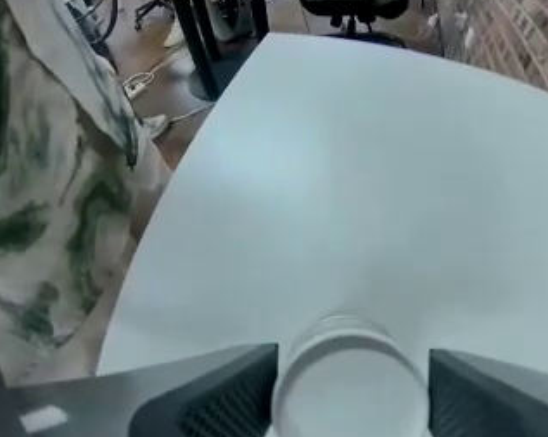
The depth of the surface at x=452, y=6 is 48.3 in.
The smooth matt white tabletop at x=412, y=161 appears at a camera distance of 8.3 in.
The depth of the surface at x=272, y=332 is 6.8 in.
